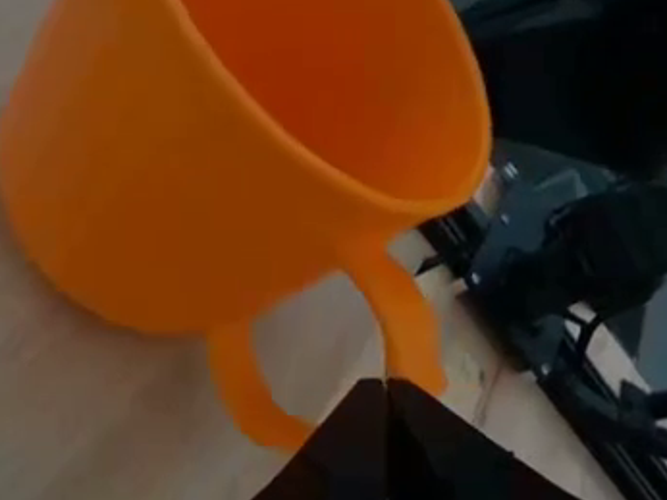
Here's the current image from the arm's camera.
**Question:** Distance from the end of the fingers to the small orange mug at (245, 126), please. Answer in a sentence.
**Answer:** The fingertips are 0.054 metres from the small orange mug.

